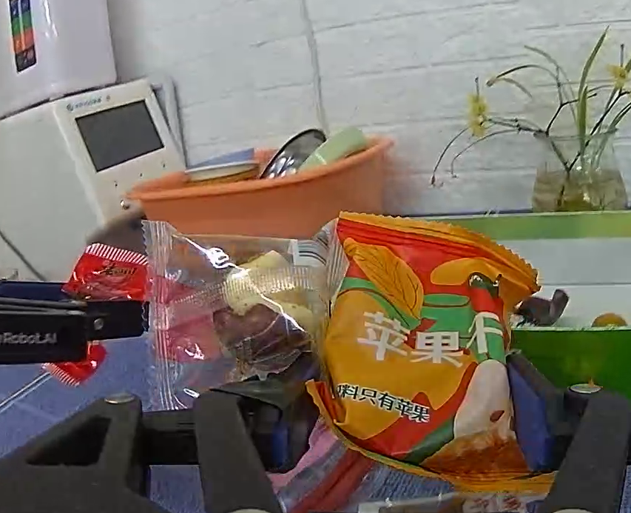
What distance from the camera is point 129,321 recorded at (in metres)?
0.26

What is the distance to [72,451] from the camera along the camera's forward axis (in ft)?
0.26

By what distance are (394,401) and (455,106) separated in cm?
66.2

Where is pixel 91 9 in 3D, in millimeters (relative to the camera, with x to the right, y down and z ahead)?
(-412, -419, 845)

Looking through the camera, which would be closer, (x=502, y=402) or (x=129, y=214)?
(x=502, y=402)

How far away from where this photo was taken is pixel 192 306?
151mm

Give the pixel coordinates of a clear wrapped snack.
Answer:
(237,303)

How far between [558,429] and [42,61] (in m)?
0.94

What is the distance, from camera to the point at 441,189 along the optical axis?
775 mm

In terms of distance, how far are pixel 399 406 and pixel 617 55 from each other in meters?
0.65

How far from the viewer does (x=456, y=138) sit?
2.415 ft

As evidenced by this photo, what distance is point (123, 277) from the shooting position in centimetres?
29.4

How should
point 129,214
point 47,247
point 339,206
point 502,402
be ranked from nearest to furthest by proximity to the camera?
point 502,402, point 339,206, point 129,214, point 47,247

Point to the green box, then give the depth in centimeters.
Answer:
[606,358], 25.8 centimeters

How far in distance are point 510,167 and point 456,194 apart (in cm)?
8.9

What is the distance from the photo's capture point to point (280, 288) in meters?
0.15

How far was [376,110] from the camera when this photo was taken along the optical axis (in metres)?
0.78

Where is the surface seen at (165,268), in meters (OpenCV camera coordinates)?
(-0.044, 0.004, 0.156)

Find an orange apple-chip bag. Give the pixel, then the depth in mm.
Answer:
[425,347], 135 mm

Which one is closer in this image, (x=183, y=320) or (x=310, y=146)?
(x=183, y=320)
